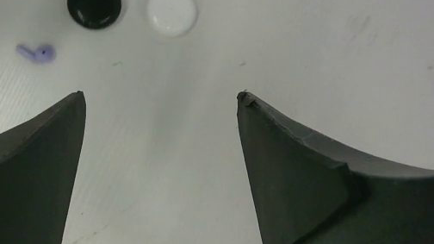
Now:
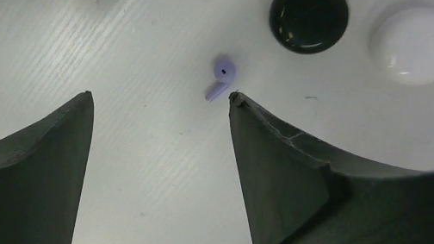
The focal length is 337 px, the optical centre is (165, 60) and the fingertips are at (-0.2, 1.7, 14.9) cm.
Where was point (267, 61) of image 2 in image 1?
[76, 41]
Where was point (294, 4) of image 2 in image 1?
out of view
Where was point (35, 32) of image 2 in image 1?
out of view
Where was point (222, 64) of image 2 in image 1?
[42, 46]
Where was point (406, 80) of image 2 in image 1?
[169, 33]
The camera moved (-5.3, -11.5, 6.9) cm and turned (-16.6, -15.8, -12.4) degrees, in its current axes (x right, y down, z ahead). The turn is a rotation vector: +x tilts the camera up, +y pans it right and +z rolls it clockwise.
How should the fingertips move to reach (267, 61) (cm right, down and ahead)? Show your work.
Match in image 1: (76, 41)
Lens distortion: small
Corrected for the turn = (76, 41) rotated by (16.6, 15.8, 12.4) degrees = (185, -69)
Parallax in y = -69 − 61 = -130 px
Pixels from centre = -69 − 60 = -129 px
Depth = (focal length × move down − pixels from centre × move ahead) ÷ parallax = (337 × (-11.5) − (-129) × 6.9) ÷ (-130) = (-3875.5 − (-890.1)) ÷ (-130) = -2985.4 ÷ (-130) = 23.0 cm
Right of the camera = (x − centre x) × depth ÷ focal length = (267 − 165) × 23.0 ÷ 337 = 7.0 cm
Down from the camera = (y − centre y) × depth ÷ focal length = (61 − 60) × 23.0 ÷ 337 = 0.1 cm
From the fingertips = (right, down, depth) − fingertips = (7.0, 0.1, 23.0) − (-0.2, 1.7, 14.9) = (7.2, -1.6, 8.1) cm
Is that point where the fingertips would close? no
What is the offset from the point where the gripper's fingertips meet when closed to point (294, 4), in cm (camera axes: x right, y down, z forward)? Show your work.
Match in image 1: out of view, so can't triangulate
Depth by eye ≈ 21.0 cm
Right of the camera = (x − centre x) × depth ÷ focal length = (294 − 165) × 21.0 ÷ 337 = 8.0 cm
Down from the camera = (y − centre y) × depth ÷ focal length = (4 − 60) × 21.0 ÷ 337 = -3.5 cm
From the fingertips = (right, down, depth) − fingertips = (8.0, -3.5, 21.0) − (-0.2, 1.7, 14.9) = (8.2, -5.2, 6.1) cm
Is that point where the fingertips would close? no
